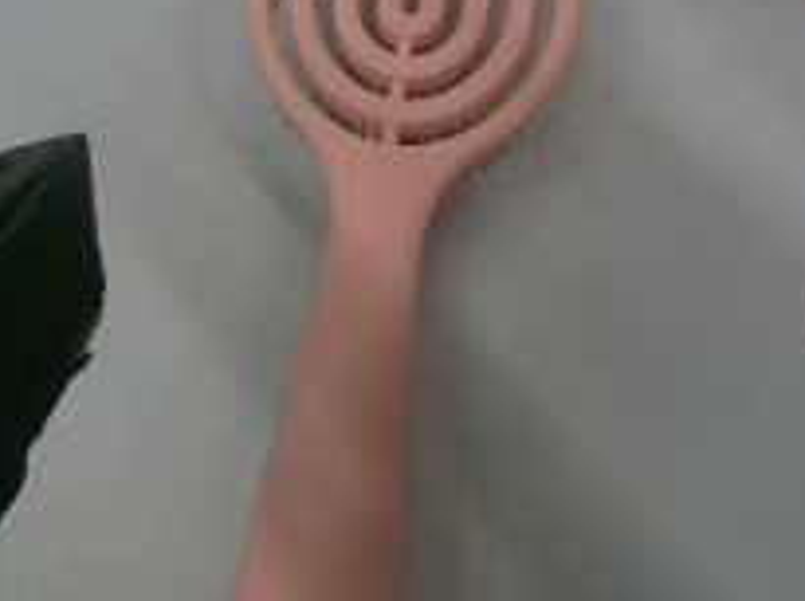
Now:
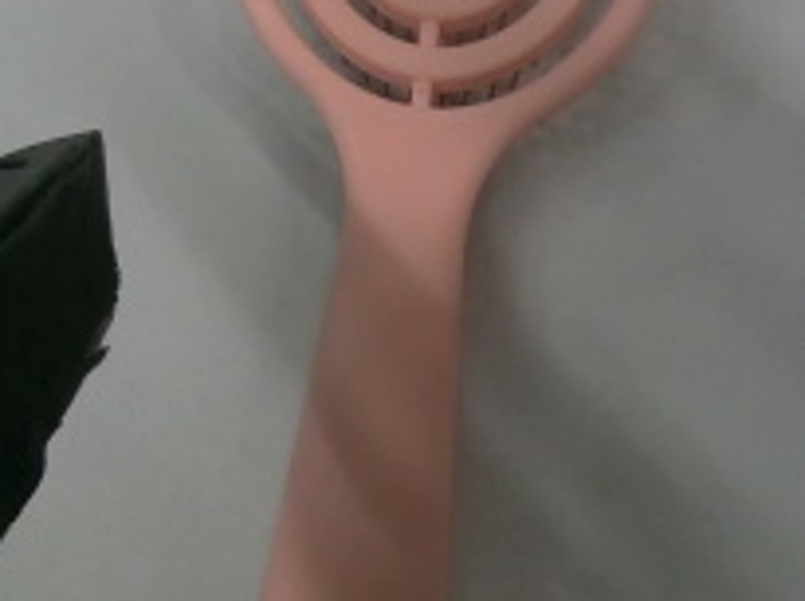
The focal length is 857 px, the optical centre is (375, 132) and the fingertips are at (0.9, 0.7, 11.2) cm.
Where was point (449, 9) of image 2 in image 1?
[413, 72]
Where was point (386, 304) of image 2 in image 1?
[354, 310]
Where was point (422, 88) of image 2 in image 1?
[391, 130]
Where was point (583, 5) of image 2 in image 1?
[511, 73]
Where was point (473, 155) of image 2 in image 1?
[428, 184]
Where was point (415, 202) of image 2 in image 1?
[382, 222]
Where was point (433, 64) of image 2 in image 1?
[400, 112]
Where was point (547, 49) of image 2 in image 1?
[486, 103]
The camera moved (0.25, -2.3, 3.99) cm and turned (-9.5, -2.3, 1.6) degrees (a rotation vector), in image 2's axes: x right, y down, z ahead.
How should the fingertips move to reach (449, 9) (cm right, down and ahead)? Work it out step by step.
In image 1: (413, 72)
Lens distortion: small
Corrected for the turn = (413, 72) rotated by (9.5, 2.3, -1.6) degrees = (445, -76)
Disparity in y = -76 − 9 = -85 px
Pixels from centre = -76 − 132 = -208 px
Depth = (focal length × move down − pixels from centre × move ahead) ÷ disparity = (857 × (-2.3) − (-208) × 3.99) ÷ (-85) = (-1971.1 − (-829.92)) ÷ (-85) = -1141.18 ÷ (-85) = 13.4 cm
Right of the camera = (x − centre x) × depth ÷ focal length = (449 − 375) × 13.4 ÷ 857 = 1.2 cm
Down from the camera = (y − centre y) × depth ÷ focal length = (9 − 132) × 13.4 ÷ 857 = -1.9 cm
Offset = (right, down, depth) − fingertips = (1.2, -1.9, 13.4) − (0.9, 0.7, 11.2) = (0.3, -2.6, 2.2) cm
Between the fingers? no
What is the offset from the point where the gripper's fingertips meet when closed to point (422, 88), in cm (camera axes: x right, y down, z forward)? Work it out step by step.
In image 1: (391, 130)
Lens distortion: small
Corrected for the turn = (391, 130) rotated by (9.5, 2.3, -1.6) degrees = (424, -15)
Disparity in y = -15 − 88 = -103 px
Pixels from centre = -15 − 132 = -147 px
Depth = (focal length × move down − pixels from centre × move ahead) ÷ disparity = (857 × (-2.3) − (-147) × 3.99) ÷ (-103) = (-1971.1 − (-586.53)) ÷ (-103) = -1384.57 ÷ (-103) = 13.4 cm
Right of the camera = (x − centre x) × depth ÷ focal length = (422 − 375) × 13.4 ÷ 857 = 0.7 cm
Down from the camera = (y − centre y) × depth ÷ focal length = (88 − 132) × 13.4 ÷ 857 = -0.7 cm
Offset = (right, down, depth) − fingertips = (0.7, -0.7, 13.4) − (0.9, 0.7, 11.2) = (-0.2, -1.4, 2.2) cm
Between the fingers? no
